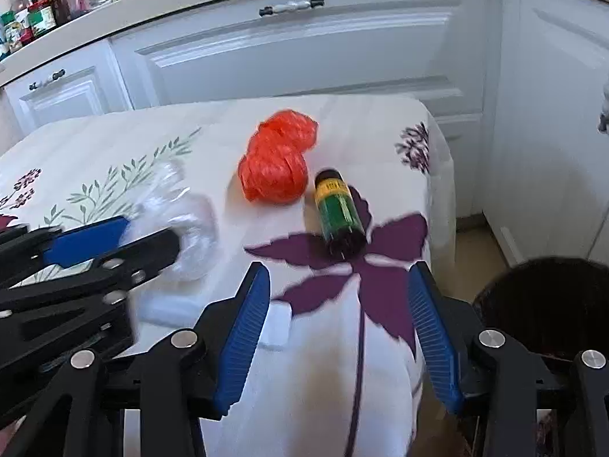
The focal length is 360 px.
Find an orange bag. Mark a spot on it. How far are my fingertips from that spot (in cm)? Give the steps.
Where the fingertips would meet: at (343, 280), depth: about 12.9 cm
Orange bag: at (272, 168), depth: about 22.3 cm
Forward = object depth - fingertip depth = 22.3 - 12.9 = 9.4 cm
Right of the fingertips: about -4.4 cm
Down from the fingertips: about -4.5 cm
Distance = sqrt(forward^2 + right^2 + down^2) = sqrt(9.4^2 + (-4.4)^2 + (-4.5)^2) = 11.3 cm
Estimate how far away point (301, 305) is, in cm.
17.6
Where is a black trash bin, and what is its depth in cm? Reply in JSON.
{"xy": [560, 306], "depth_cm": 38.9}
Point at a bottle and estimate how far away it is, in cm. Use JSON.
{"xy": [343, 230], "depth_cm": 18.8}
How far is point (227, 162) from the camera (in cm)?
30.3
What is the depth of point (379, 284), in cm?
18.1
